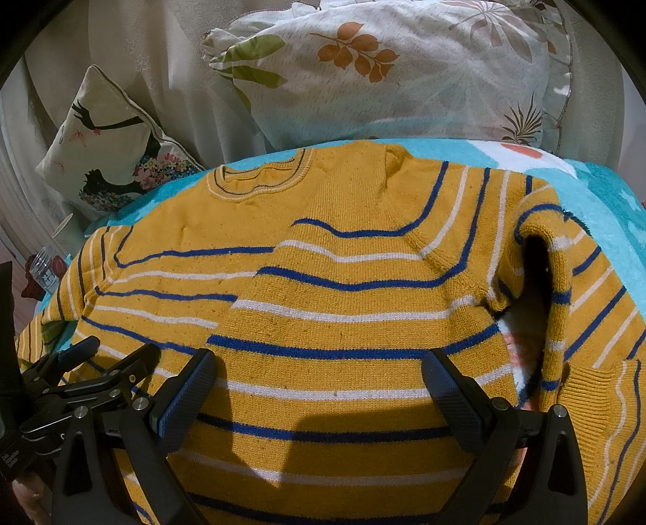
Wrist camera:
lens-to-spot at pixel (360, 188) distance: 7.3 inches
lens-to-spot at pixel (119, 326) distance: 6.4 inches
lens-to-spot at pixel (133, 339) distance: 6.0 inches
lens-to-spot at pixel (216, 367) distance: 4.2 inches
